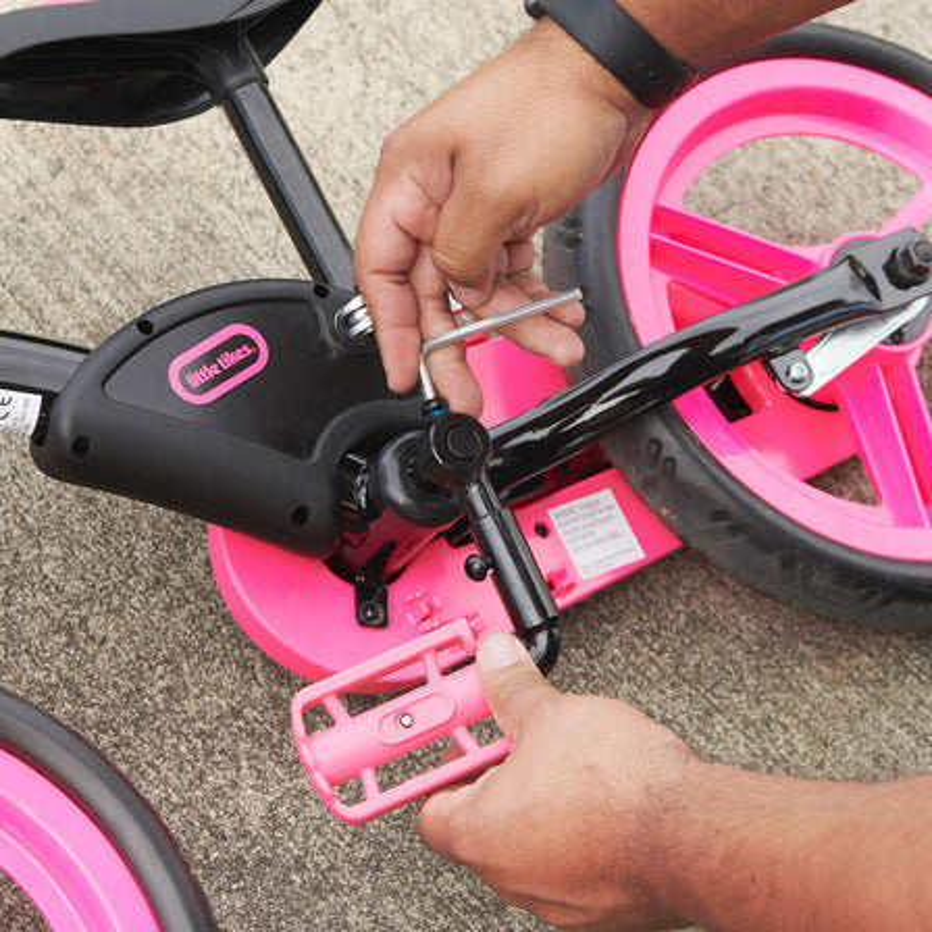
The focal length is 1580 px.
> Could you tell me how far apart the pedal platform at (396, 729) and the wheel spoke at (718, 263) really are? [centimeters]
Looks like 34.2 cm.
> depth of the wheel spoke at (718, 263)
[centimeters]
Somewhere near 84.2 cm.
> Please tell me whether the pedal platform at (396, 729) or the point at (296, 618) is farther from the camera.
The point at (296, 618) is more distant.
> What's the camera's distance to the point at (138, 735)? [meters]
Depth: 0.801 m.
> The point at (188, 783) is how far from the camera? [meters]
It's roughly 0.797 m from the lens.
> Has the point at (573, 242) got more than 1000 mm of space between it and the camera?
No.
